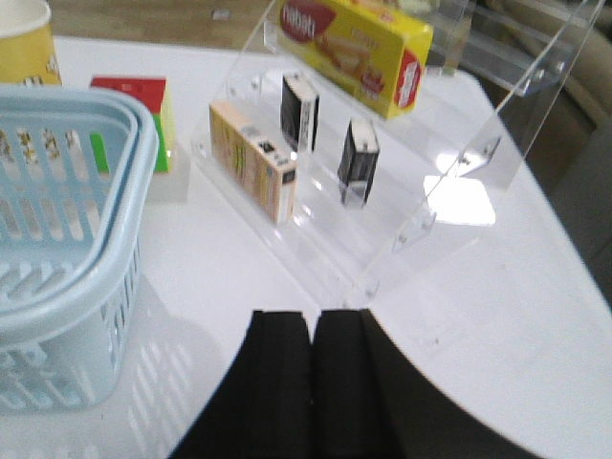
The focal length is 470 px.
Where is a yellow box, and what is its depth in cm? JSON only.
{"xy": [370, 48], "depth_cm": 44.6}
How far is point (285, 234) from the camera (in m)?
0.546
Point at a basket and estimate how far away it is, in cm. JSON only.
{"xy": [73, 176], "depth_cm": 41.9}
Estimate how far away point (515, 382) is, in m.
0.440
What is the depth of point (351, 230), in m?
0.561
